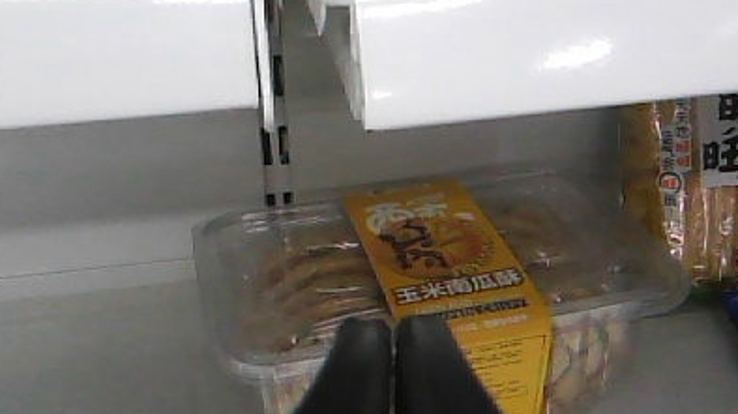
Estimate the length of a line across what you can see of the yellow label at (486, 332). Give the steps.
Physical span ≈ 15.0 cm
Edges: (387, 192), (541, 409)
Apparent span = √((541 − 387)² + (409 − 192)²) = 266 px
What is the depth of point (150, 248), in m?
0.627
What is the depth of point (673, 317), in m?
0.584
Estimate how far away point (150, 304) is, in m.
0.614
